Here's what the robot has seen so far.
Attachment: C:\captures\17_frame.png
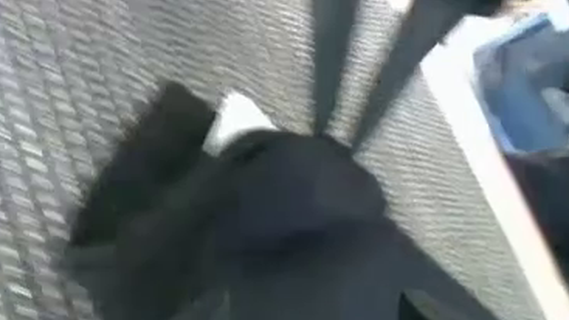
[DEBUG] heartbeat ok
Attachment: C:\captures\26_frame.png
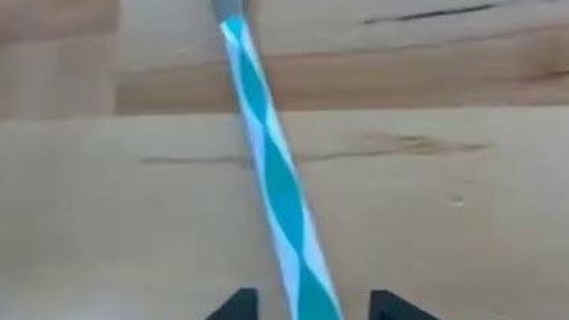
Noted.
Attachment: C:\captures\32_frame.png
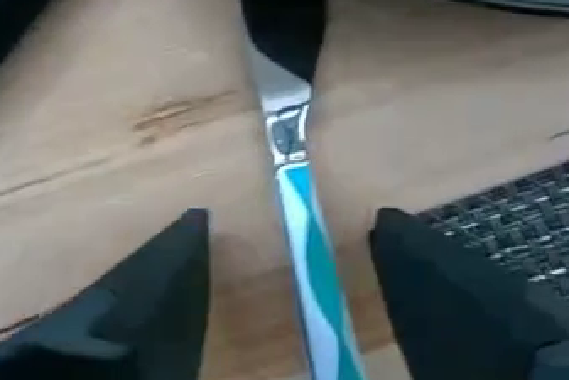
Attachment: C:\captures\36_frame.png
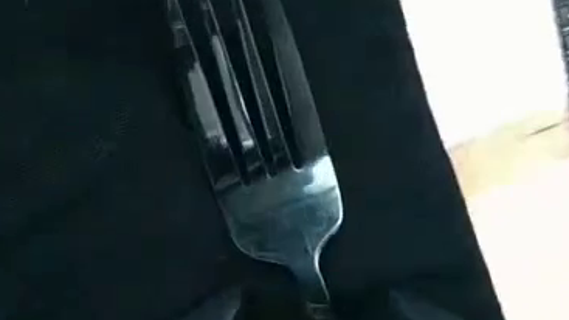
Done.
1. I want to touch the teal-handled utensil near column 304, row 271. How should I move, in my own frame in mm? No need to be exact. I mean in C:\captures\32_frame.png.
1 mm to the right / 5 mm down / 5 mm back.
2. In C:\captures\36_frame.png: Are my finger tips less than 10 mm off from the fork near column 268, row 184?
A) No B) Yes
A
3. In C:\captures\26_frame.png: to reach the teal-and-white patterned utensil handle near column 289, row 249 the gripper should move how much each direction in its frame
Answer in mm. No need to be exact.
5 mm to the left / 4 mm up / 25 mm forward.
